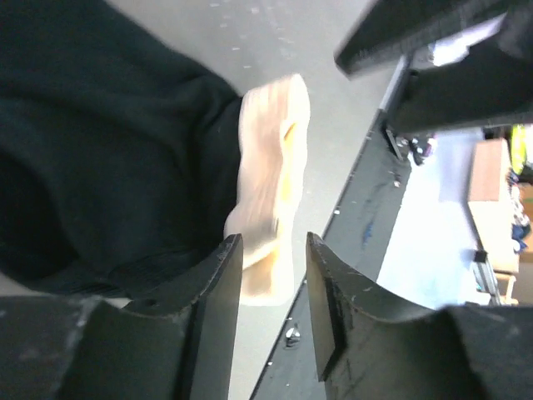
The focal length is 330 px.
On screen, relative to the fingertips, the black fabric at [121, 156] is higher.
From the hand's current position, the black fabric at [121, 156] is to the left.
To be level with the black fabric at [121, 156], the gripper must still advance 3.3 centimetres.
